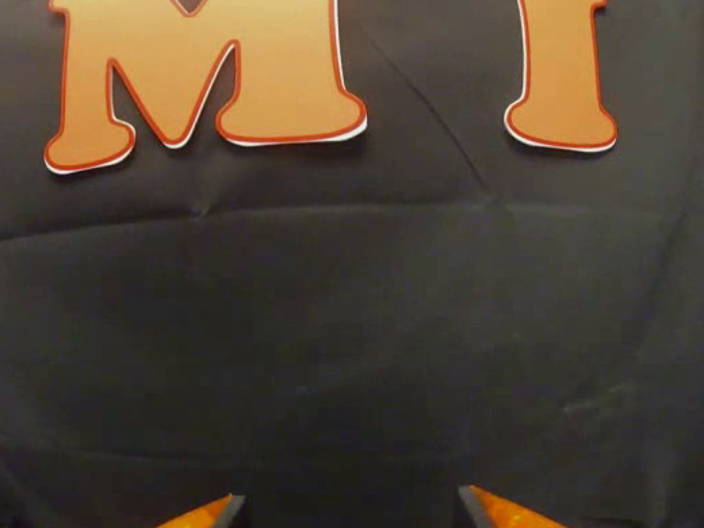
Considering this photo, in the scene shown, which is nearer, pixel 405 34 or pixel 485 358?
pixel 405 34

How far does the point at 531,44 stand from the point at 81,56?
0.52m

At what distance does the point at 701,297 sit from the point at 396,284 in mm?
496

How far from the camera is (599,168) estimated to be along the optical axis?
0.47 metres

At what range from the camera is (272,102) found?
0.43 m

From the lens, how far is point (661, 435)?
606 mm

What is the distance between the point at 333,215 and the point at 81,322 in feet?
1.16

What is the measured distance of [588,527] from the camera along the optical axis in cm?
66.8

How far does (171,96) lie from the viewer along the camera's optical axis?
42.2cm

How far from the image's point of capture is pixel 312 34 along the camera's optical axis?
416mm

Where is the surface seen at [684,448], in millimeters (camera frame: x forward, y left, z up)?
(624, -670, -386)

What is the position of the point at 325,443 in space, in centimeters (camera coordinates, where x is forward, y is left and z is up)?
(55.5, 3.6, -27.7)

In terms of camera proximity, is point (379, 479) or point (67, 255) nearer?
point (67, 255)

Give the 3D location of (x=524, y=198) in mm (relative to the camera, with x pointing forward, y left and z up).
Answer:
(481, -197, 92)

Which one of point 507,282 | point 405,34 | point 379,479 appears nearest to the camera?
point 405,34

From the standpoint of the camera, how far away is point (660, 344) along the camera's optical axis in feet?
1.81

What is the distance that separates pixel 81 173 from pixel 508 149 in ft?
1.58

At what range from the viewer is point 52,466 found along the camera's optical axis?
560mm

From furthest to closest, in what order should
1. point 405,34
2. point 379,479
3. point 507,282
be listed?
point 379,479, point 507,282, point 405,34

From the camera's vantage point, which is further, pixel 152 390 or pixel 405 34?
pixel 152 390

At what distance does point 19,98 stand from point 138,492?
700 millimetres

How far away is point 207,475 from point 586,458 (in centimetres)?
62.2

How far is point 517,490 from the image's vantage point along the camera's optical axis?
610mm
